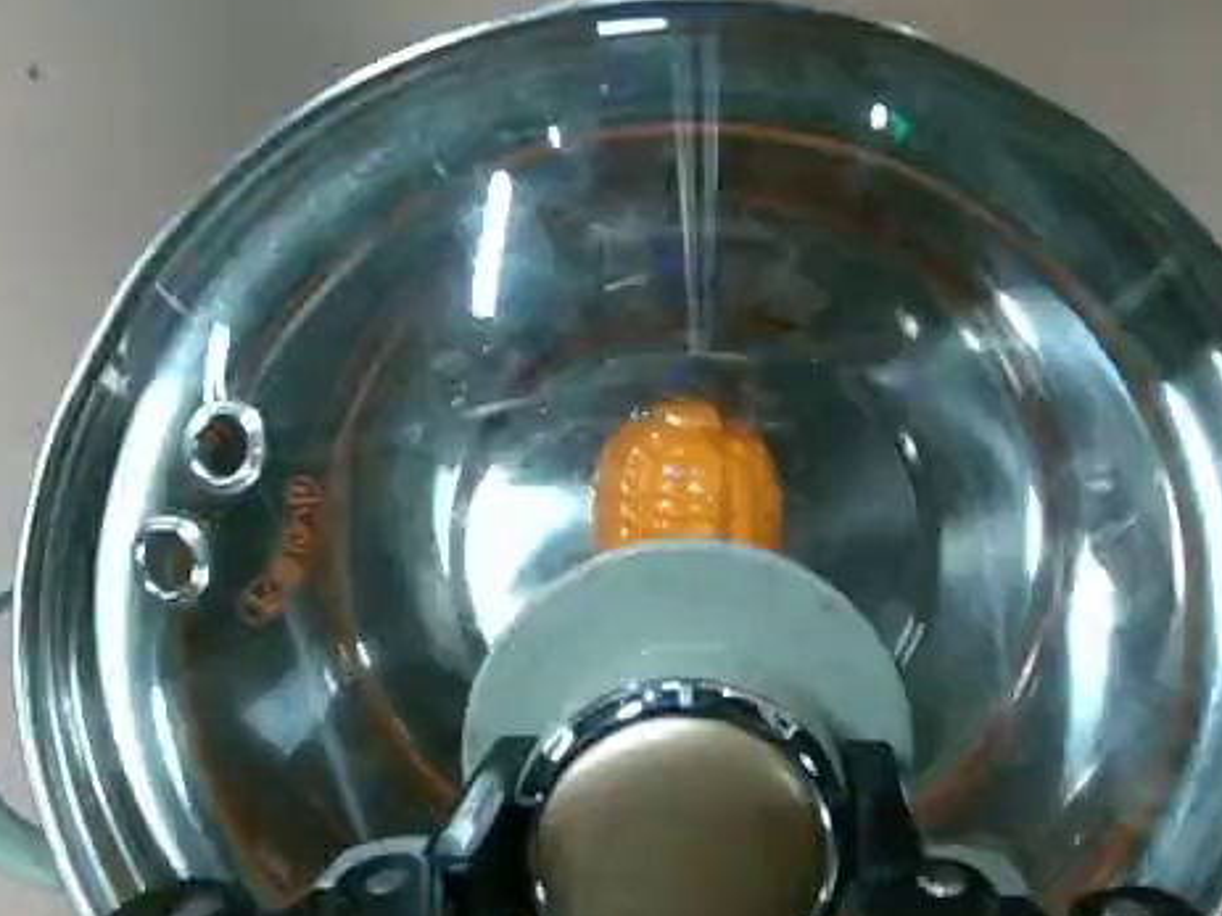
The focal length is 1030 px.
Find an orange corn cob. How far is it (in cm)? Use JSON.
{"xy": [687, 481], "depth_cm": 22.1}
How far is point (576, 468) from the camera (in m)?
0.234
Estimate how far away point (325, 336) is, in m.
0.193
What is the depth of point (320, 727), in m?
0.204
